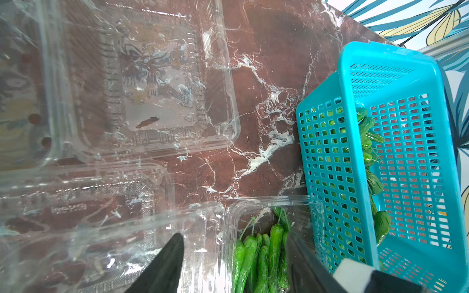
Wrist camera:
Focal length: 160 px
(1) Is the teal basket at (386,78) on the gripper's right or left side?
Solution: Right
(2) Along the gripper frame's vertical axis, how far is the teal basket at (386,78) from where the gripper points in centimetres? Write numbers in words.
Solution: Six centimetres up
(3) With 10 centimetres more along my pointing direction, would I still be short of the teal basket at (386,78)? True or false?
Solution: True
